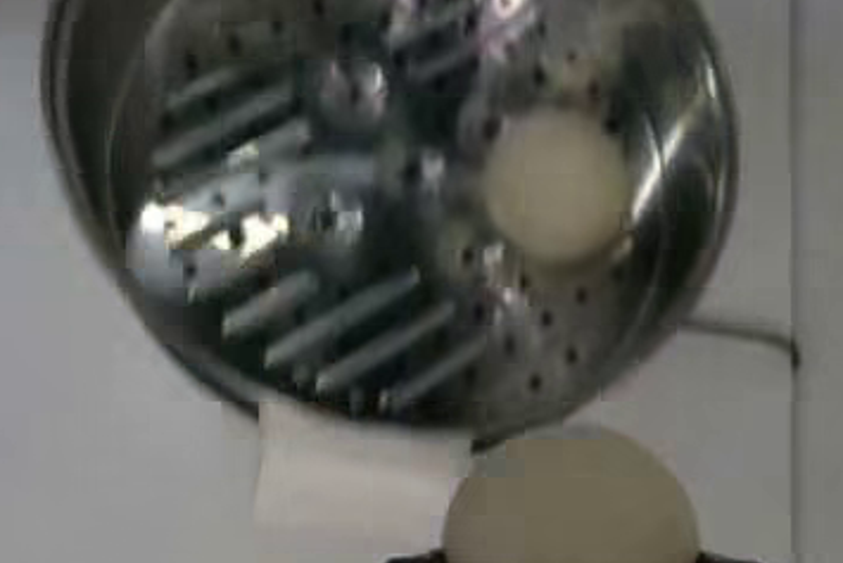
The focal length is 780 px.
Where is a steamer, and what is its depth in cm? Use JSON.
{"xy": [385, 162], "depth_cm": 39.8}
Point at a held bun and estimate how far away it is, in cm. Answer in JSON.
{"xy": [568, 533], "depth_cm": 22.1}
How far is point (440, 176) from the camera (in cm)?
40.2
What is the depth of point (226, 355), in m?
0.359
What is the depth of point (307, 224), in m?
0.382
